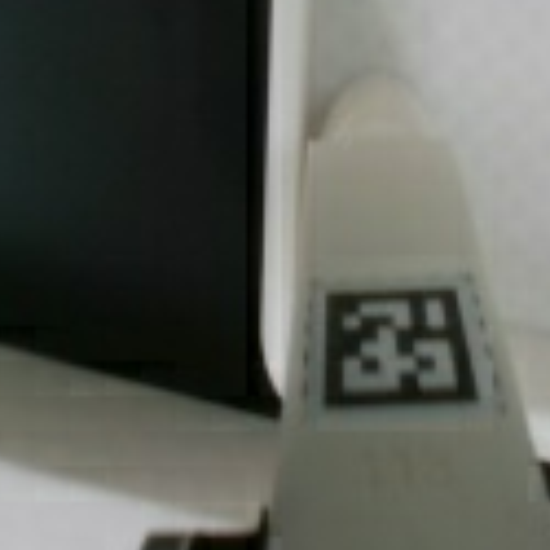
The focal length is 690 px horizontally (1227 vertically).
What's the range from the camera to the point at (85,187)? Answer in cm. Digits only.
19.0

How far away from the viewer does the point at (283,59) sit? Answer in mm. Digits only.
152

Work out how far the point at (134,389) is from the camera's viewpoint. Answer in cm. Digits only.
19.5

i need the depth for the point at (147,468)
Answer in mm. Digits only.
179

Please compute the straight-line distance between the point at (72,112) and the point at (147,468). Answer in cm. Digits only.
5.5

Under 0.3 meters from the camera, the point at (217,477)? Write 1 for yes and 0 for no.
1

